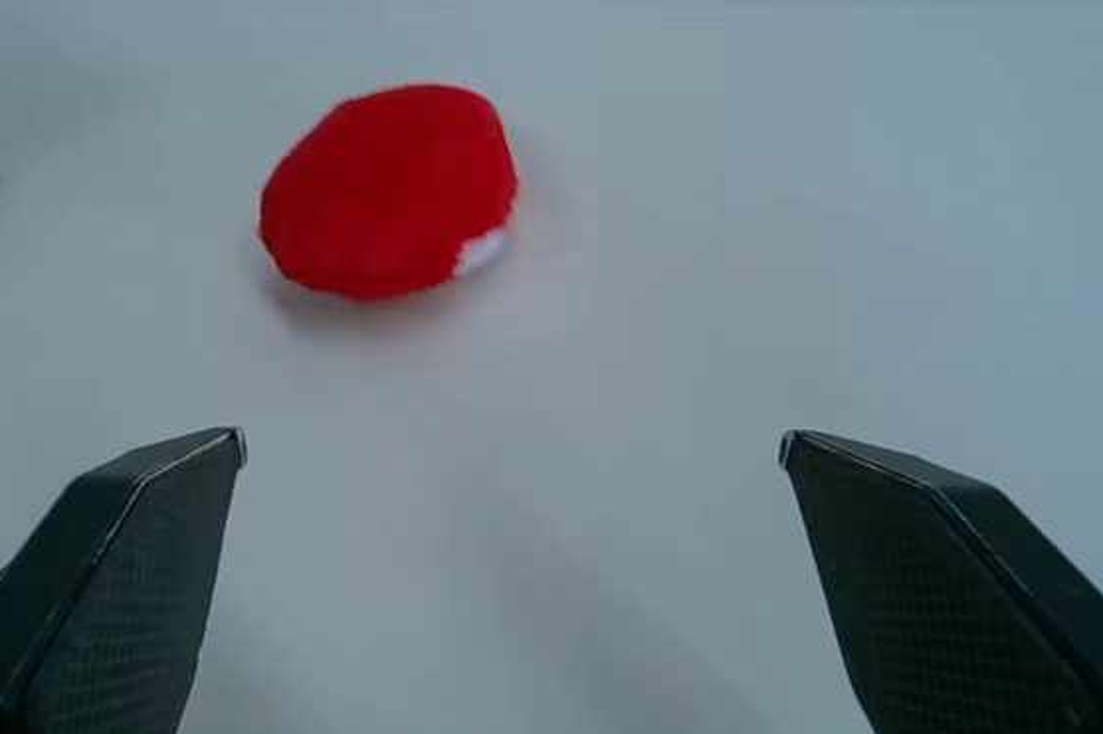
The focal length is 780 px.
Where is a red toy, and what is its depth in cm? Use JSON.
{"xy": [393, 188], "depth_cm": 18.6}
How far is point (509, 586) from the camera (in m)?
0.151
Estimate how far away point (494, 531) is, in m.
0.162
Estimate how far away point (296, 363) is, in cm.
19.9
